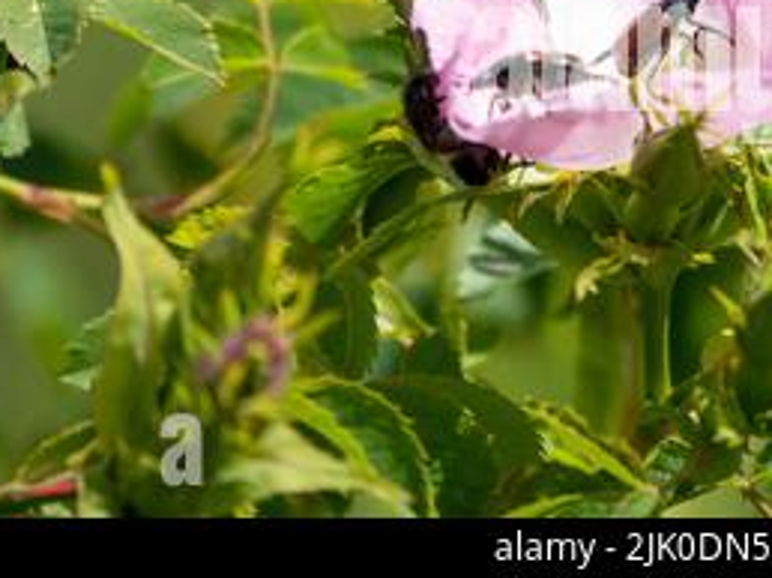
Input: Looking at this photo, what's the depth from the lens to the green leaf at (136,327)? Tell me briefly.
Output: Somewhere near 362 mm.
